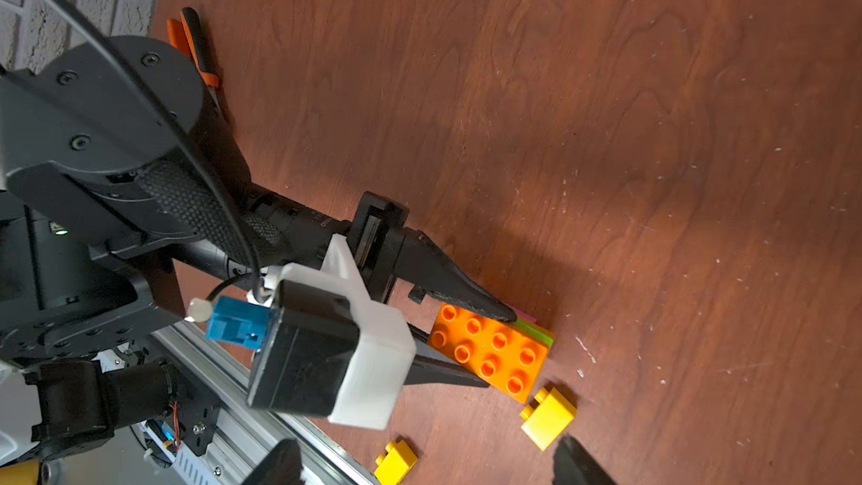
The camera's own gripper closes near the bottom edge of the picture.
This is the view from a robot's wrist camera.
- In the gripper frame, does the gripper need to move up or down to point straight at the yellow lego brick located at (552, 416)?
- down
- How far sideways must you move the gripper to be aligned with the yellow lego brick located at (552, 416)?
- 78 millimetres right
